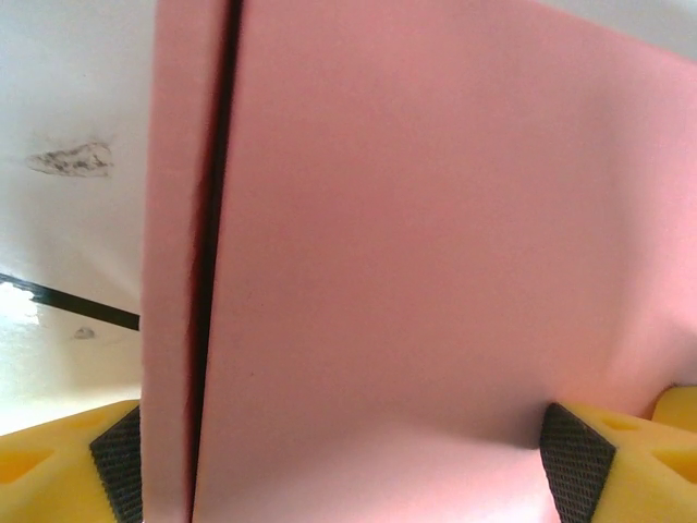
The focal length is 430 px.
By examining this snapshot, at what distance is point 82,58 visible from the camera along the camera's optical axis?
81mm

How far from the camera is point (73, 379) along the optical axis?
0.326 feet

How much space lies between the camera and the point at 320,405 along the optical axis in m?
0.075

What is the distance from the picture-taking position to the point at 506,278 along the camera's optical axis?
0.078 metres

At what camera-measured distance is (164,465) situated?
0.238ft

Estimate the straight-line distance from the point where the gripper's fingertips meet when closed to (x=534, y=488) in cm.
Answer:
4.5

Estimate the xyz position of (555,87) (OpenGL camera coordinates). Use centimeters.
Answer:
(3.3, 2.8, -6.8)

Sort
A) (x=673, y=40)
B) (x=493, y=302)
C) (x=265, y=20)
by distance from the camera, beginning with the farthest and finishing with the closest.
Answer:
1. (x=673, y=40)
2. (x=493, y=302)
3. (x=265, y=20)

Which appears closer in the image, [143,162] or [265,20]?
[265,20]

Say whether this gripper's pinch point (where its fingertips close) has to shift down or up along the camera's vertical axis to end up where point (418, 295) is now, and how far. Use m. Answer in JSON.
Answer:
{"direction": "up", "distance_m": 0.029}

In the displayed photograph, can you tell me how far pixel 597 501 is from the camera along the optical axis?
7.3 centimetres

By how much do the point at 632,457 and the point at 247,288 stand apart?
0.211ft

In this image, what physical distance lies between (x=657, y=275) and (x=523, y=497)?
0.187 ft

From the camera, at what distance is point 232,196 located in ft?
0.200

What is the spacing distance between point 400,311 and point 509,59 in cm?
4.3

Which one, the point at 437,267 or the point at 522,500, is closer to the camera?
the point at 437,267

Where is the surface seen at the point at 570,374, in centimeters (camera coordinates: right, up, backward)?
(4.7, -2.3, -9.0)

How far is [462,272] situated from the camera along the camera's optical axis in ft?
0.245

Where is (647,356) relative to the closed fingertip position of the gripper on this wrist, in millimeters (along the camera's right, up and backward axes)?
(67, 13, -3)

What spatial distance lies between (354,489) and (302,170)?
0.060 m

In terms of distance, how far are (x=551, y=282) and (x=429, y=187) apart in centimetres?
3.3

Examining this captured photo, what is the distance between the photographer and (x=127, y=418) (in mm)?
80

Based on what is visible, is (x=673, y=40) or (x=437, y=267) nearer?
(x=437, y=267)

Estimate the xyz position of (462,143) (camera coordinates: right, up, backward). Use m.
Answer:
(0.018, 0.019, -0.067)

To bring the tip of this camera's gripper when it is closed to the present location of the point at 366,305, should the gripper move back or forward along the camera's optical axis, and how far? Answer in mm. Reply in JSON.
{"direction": "back", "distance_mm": 21}

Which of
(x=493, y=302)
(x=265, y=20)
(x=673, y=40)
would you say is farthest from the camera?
(x=673, y=40)
